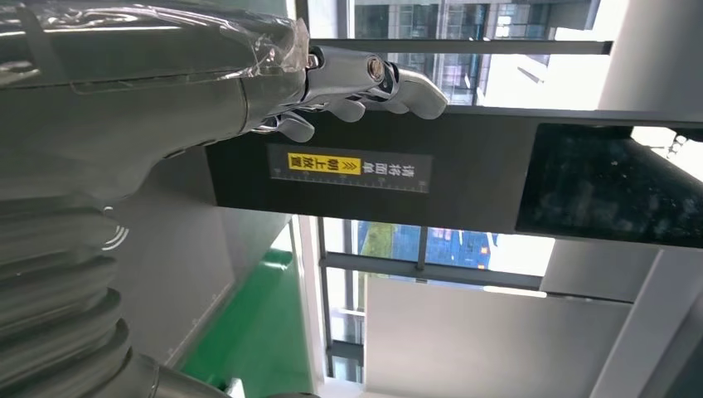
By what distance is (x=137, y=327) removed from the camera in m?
0.36

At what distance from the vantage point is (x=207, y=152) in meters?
0.45
